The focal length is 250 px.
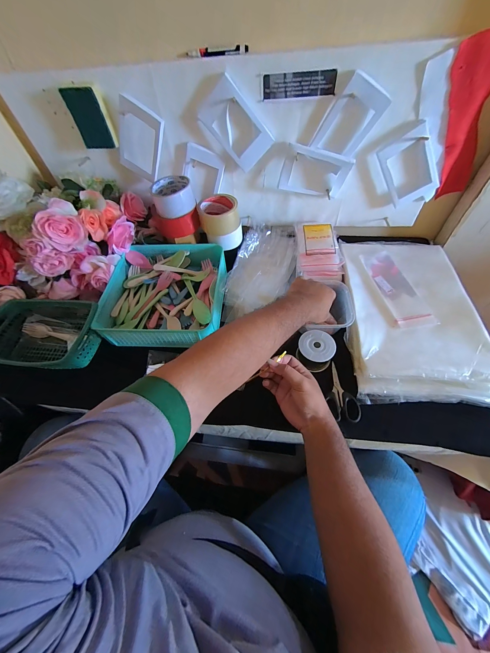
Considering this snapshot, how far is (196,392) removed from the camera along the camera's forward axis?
275mm

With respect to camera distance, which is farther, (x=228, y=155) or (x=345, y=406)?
(x=228, y=155)

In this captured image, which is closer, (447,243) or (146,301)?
(146,301)

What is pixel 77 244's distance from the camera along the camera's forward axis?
1.670ft

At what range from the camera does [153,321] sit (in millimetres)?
557

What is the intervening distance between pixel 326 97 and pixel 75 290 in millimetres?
654

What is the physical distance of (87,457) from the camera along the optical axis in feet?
0.651

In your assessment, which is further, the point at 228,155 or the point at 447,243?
the point at 447,243

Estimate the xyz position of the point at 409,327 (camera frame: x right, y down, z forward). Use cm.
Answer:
(32.2, 0.3, 48.3)

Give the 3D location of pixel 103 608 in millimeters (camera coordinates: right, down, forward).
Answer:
(-97, 195, 171)

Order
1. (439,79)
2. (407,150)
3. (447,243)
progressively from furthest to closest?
1. (447,243)
2. (407,150)
3. (439,79)

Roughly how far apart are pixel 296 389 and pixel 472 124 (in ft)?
1.964

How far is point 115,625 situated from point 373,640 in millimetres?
239

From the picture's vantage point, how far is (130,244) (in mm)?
606

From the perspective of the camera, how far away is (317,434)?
14.88 inches

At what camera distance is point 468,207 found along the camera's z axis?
565 millimetres

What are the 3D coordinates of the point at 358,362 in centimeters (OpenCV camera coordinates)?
(21.0, 6.6, 45.6)

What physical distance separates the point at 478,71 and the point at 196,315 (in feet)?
2.126

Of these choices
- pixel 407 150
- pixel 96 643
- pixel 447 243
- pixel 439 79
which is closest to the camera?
pixel 96 643

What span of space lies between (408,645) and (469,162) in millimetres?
769

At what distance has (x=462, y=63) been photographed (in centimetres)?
40.9

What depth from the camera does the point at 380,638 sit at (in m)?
0.232

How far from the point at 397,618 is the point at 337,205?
694 mm
